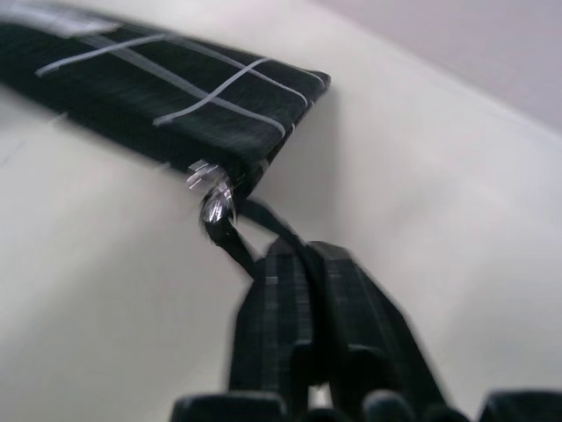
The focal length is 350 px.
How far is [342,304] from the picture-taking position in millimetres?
66

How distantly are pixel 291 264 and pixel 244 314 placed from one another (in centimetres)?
1.6

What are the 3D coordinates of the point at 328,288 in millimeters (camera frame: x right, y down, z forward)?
(10, 16, 69)

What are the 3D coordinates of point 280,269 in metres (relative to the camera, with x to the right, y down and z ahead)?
(0.001, 0.013, 0.074)

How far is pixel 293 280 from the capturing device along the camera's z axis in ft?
0.23

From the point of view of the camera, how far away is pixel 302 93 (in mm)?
168

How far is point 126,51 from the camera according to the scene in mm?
151

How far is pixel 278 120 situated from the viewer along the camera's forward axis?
14.3 cm

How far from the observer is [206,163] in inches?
4.17

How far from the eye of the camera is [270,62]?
0.627 feet

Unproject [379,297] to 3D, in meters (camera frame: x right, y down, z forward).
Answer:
(0.021, 0.017, 0.070)

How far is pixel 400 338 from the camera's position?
6.4 centimetres

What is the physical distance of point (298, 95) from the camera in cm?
16.6
